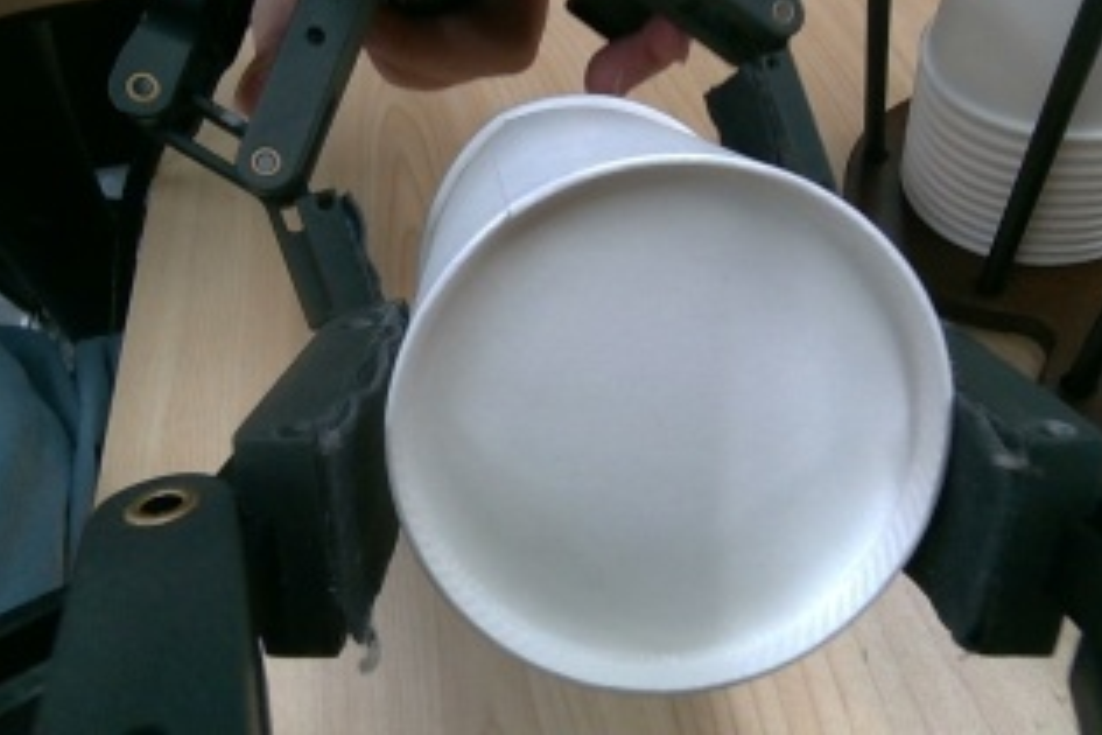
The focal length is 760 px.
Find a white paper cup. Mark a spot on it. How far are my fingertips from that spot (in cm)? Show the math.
Where the fingertips would meet: pixel (628, 358), depth: about 11.2 cm
White paper cup: pixel (669, 411), depth: about 7.7 cm
Ahead = object depth - fingertip depth = 7.7 - 11.2 = -3.5 cm
Right of the fingertips: about 0.1 cm
Down from the fingertips: about 0.3 cm
Total distance = sqrt(ahead^2 + right^2 + down^2) = sqrt((-3.5)^2 + 0.1^2 + 0.3^2) = 3.5 cm
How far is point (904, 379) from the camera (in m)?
0.077
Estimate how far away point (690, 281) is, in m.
0.074
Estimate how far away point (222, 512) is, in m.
0.066
